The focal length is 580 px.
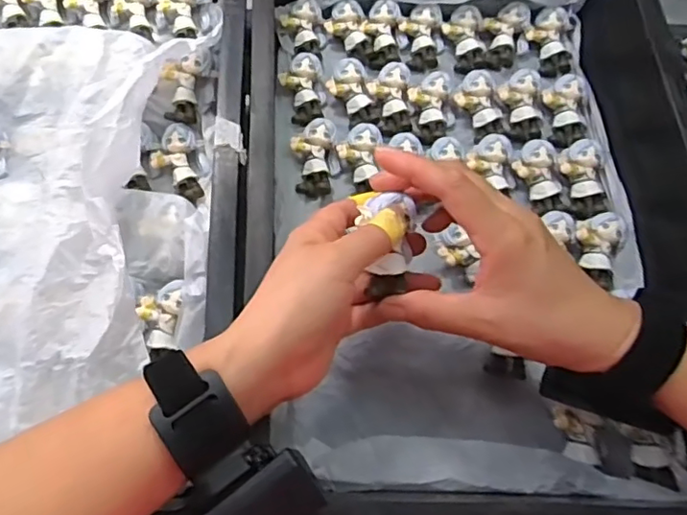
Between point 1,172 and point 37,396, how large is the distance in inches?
6.76

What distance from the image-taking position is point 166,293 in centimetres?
38.5

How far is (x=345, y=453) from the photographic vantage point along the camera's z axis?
36.5cm

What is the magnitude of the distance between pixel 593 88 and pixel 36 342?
0.47 metres

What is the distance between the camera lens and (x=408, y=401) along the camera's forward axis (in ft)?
1.35

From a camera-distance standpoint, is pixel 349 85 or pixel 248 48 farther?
pixel 349 85

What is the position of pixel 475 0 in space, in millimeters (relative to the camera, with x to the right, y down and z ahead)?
(112, -225, 513)

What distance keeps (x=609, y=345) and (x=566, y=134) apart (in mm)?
243

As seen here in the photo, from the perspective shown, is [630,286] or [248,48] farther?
[630,286]

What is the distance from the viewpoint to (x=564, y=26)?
1.706 ft

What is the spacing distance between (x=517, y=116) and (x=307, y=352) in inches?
12.39

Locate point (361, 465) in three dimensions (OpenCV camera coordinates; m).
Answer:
(0.008, 0.125, 0.363)

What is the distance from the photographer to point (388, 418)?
0.41 meters

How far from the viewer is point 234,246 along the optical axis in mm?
344

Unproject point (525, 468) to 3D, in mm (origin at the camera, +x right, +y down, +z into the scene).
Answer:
(108, 129, 386)

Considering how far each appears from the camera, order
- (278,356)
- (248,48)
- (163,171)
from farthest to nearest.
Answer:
(163,171) > (248,48) > (278,356)

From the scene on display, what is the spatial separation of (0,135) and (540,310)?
1.230 feet

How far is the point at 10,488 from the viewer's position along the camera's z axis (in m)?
0.23

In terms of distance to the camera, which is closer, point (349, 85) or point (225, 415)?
point (225, 415)

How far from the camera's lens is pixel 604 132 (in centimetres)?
48.8

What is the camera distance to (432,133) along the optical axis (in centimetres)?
47.9

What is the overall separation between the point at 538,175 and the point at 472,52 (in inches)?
5.08

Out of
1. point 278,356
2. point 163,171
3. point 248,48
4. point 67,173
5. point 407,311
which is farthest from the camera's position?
point 163,171
